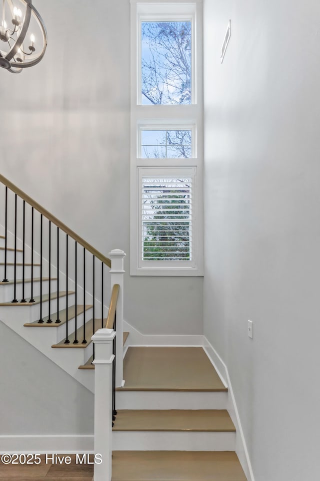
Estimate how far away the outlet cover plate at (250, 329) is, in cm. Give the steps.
Endpoints: (250, 320), (250, 339)
Actual size ≈ 11.9 cm
Size in the image = 339 - 320 = 19 px
Focal length ≈ 320 px
Depth = focal length · actual size / size in the image = 320 · 11.9 / 19 = 200.4 cm
